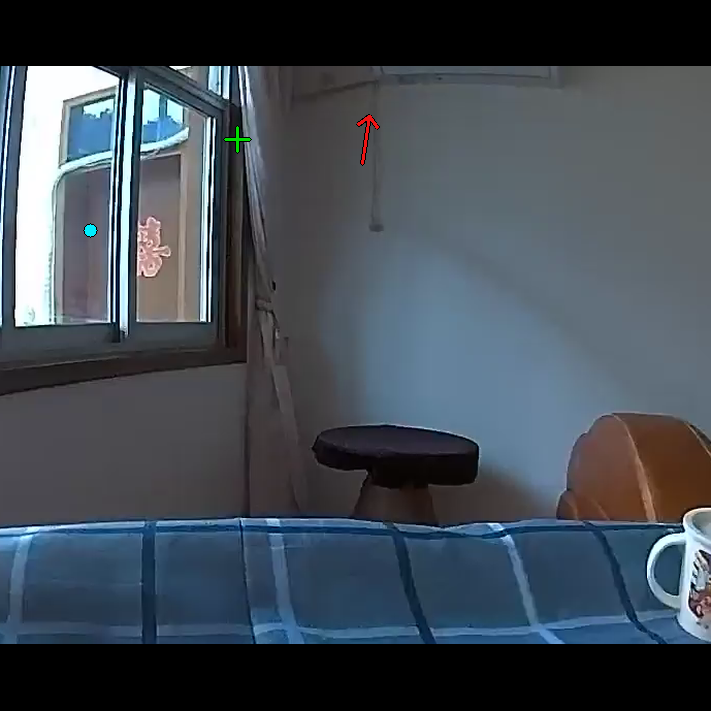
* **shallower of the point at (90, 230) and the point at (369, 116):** The point at (90, 230).
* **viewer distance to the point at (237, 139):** 251 cm.
